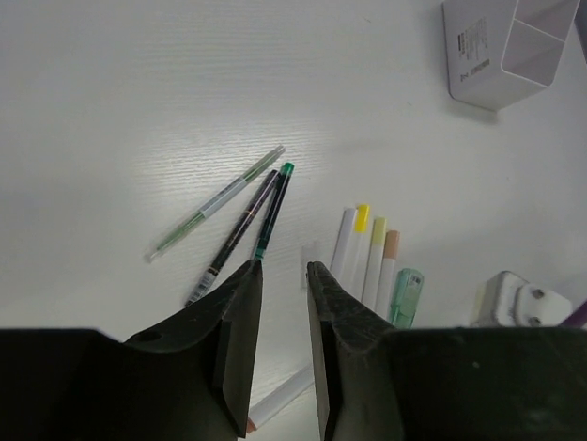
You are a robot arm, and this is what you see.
farther-by pixel <399, 262> vs pixel <503, 306> - 183 millimetres
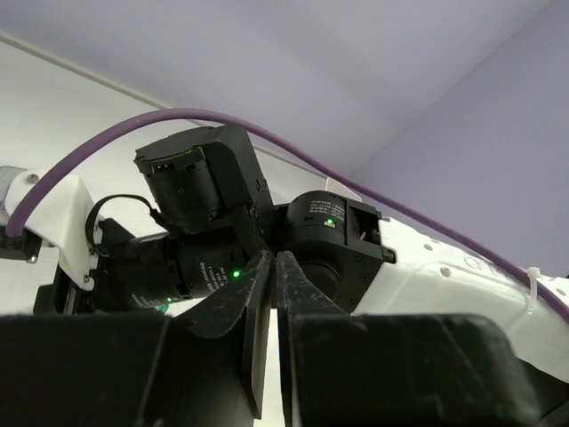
farther-by pixel <43, 157> vs pixel <336, 220> - 184 millimetres
